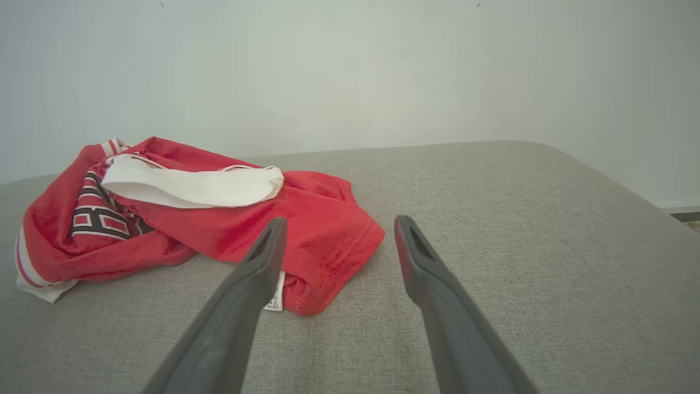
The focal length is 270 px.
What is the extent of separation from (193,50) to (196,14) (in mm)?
61

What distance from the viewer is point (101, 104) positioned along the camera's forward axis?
554mm

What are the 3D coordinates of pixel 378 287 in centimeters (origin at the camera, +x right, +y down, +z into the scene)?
(1.9, 5.1, 19.9)

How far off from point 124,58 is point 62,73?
0.491 feet

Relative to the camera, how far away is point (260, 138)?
0.604m

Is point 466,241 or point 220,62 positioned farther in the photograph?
point 220,62

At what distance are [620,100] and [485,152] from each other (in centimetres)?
43.9

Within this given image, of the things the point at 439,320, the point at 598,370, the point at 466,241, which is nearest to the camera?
the point at 439,320

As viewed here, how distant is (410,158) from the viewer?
1.283 ft

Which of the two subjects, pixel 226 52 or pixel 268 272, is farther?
pixel 226 52

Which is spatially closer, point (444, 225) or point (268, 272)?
point (268, 272)

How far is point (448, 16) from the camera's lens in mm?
484

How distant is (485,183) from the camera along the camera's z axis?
0.315 meters

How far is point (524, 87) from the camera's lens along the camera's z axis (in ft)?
1.804

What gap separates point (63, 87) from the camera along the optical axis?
0.531 m

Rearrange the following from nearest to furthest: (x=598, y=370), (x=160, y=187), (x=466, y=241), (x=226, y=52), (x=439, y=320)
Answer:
(x=439, y=320) < (x=598, y=370) < (x=160, y=187) < (x=466, y=241) < (x=226, y=52)

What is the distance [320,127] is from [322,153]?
0.588 ft

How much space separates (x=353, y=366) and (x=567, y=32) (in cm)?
68.7

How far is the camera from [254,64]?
1.724 ft

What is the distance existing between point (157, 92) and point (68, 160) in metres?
0.312

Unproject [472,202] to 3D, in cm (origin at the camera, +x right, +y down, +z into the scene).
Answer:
(12.4, -1.5, 28.0)

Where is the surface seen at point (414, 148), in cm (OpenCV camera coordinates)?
(10.1, -11.3, 43.8)

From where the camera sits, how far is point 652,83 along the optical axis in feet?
1.746
